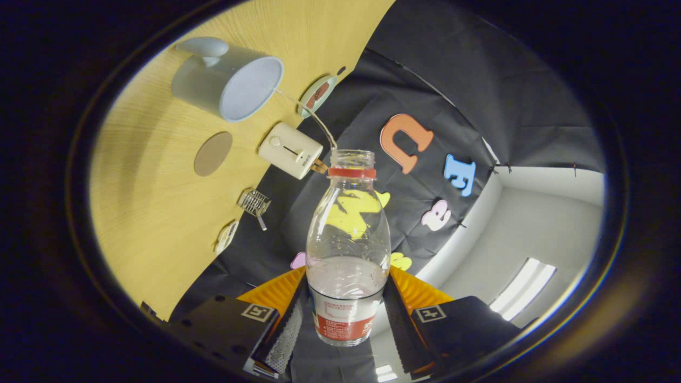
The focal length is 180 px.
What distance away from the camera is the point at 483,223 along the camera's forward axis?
1.33 metres

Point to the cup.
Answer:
(234, 78)

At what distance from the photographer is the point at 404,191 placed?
1.00 metres

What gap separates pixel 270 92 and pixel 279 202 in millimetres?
750

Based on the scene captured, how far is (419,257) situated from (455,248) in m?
0.47

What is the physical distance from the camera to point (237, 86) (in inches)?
3.77

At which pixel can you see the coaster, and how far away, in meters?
(212,154), 0.263 meters

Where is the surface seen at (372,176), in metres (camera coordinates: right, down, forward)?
(0.019, -0.010, 0.107)

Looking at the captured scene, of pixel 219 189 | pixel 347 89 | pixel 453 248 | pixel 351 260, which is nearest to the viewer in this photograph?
pixel 351 260

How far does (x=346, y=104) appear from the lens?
780mm

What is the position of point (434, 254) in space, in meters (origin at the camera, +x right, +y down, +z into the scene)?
(0.787, 0.600, 1.239)

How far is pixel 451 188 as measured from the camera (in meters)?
1.07

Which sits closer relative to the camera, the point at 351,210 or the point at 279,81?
the point at 351,210

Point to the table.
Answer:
[152, 214]

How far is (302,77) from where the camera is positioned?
34.9cm

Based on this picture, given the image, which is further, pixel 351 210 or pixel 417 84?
pixel 417 84

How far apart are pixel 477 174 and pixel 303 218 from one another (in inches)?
52.14

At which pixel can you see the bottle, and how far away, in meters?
(348, 251), 0.098 meters

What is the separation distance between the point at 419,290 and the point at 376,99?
956 mm

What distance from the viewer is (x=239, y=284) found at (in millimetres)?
872

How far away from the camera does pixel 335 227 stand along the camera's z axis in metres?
0.10
